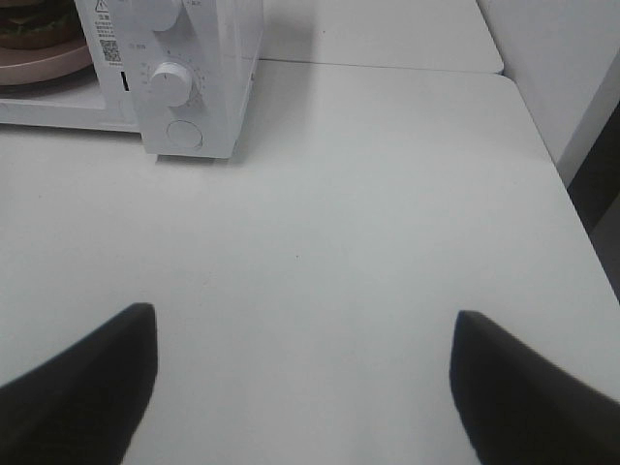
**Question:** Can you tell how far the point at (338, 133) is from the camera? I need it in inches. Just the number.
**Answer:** 23.0

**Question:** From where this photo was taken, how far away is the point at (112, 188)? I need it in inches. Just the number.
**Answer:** 19.8

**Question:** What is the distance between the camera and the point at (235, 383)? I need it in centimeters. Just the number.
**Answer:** 36.3

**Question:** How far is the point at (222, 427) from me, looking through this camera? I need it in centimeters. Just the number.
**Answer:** 34.0

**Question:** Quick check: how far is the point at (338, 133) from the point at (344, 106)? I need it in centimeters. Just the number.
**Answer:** 5.8

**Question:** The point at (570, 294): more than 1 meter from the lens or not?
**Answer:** no

